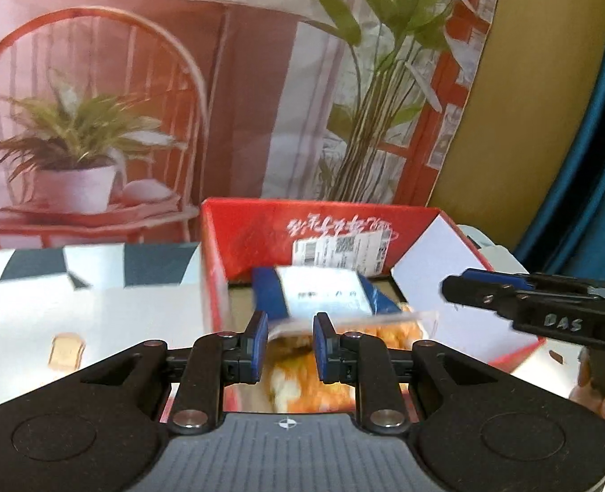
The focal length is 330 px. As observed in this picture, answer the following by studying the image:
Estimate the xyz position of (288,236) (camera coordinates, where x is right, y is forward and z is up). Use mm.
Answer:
(-15, 357, 10)

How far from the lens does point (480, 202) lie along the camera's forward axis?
25.30 inches

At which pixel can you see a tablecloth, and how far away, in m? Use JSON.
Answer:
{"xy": [71, 319], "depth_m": 0.291}

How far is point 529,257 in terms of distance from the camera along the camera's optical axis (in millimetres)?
680

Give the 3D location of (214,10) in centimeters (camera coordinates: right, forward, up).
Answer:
(-11.6, 36.1, 31.7)

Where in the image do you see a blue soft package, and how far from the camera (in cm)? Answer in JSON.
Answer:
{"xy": [317, 297], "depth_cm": 33.6}

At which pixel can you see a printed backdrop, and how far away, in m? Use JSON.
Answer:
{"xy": [116, 73], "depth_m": 0.367}

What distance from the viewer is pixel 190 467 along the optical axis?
0.149 feet

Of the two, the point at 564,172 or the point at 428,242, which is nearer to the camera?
the point at 428,242

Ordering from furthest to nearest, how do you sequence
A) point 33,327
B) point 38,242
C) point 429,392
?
point 38,242 → point 33,327 → point 429,392

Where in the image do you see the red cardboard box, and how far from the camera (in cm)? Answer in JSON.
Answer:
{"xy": [250, 234], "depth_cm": 34.3}

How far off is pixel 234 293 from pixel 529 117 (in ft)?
2.104

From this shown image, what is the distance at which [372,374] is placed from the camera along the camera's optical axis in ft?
0.255

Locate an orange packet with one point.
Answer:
[304,368]

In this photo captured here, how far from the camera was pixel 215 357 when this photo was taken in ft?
0.285

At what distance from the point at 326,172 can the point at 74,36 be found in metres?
0.470

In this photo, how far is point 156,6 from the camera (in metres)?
0.329

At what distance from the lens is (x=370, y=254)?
0.406m

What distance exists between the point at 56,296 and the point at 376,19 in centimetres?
58.8

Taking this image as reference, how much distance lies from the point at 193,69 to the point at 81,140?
199 mm

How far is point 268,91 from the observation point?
46.3 cm
